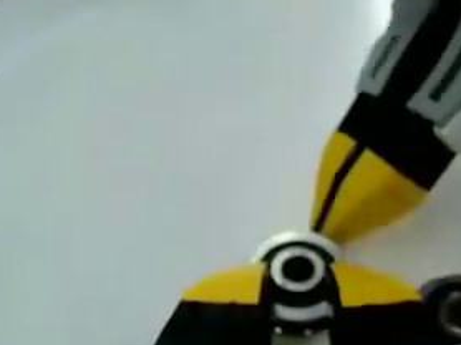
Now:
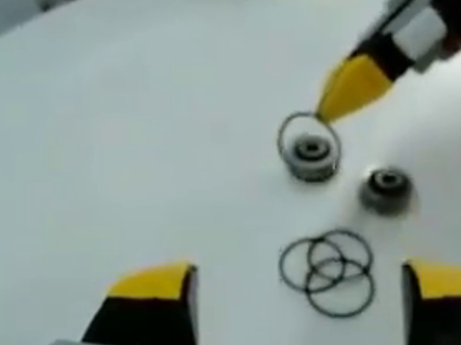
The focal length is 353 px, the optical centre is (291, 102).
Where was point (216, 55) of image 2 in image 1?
[126, 63]
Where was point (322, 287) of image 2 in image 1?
out of view
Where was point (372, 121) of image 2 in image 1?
hidden
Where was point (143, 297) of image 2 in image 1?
on the gripper
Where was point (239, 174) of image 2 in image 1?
[153, 308]
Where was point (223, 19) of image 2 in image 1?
[143, 12]
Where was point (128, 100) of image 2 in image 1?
out of view
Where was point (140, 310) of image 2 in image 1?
on the gripper
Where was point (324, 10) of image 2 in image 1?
out of view
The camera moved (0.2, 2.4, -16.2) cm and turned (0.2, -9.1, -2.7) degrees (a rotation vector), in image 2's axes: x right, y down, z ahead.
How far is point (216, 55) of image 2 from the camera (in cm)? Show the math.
Match in image 1: (126, 63)
Lens distortion: too large to triangulate
Depth ≈ 49.7 cm
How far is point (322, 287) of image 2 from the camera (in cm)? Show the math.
Match in image 1: out of view, so can't triangulate
Depth ≈ 20.1 cm
